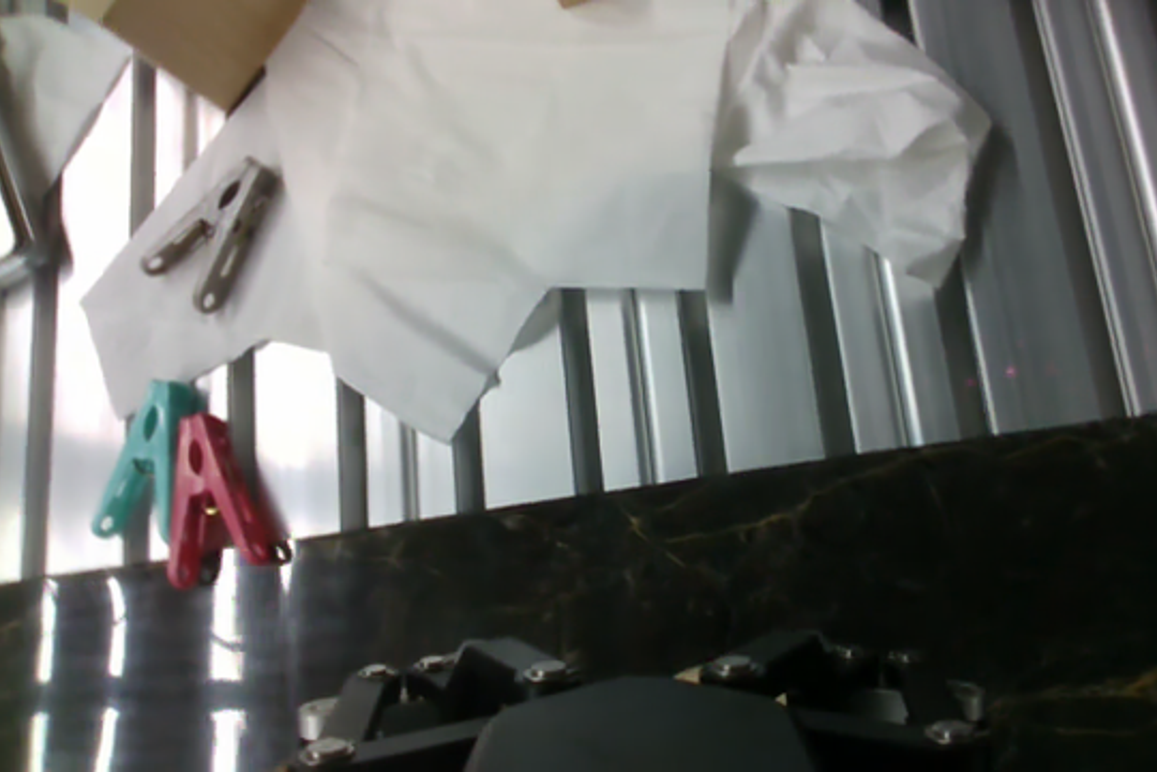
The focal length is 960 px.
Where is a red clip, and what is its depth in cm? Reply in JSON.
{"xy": [215, 513], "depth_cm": 32.7}
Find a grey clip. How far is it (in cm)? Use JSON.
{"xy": [226, 217], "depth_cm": 33.9}
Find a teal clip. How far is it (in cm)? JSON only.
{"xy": [172, 404], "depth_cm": 33.1}
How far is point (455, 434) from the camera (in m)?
0.322
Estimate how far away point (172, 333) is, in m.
0.347
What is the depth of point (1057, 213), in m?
0.301
